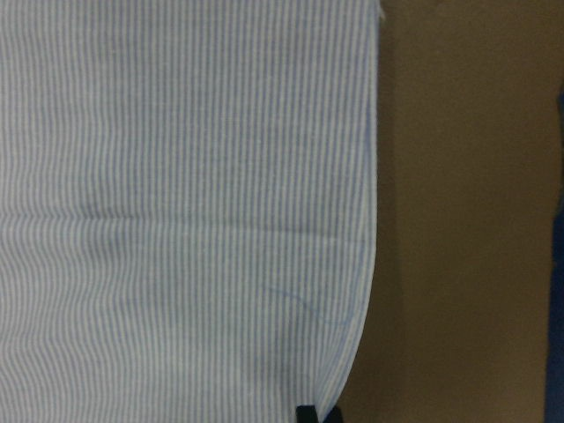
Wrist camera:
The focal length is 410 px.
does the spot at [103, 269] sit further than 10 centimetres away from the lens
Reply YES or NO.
YES
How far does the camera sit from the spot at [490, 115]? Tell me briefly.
Somewhere near 14.0 centimetres.
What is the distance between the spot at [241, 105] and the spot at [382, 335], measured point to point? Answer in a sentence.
It's about 10.0 centimetres.
